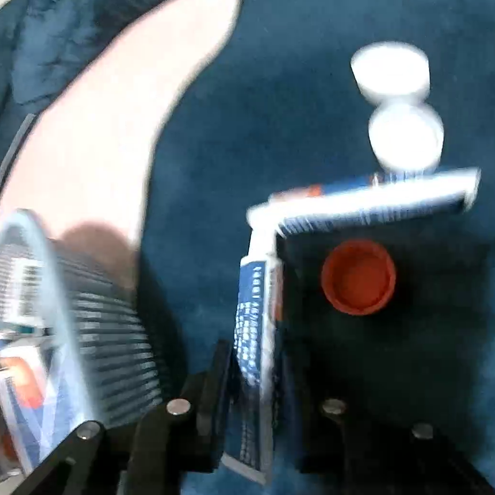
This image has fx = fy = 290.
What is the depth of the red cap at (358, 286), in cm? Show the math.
True span ≈ 2.9 cm
Edges: (358, 238), (358, 316)
Span in pixels = 316 - 238 = 78 px
Depth = focal length × true span / span in pixels = 290 × 2.9 / 78 = 10.8 cm
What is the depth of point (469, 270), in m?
0.090
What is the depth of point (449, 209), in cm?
9.2
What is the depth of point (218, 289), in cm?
14.6
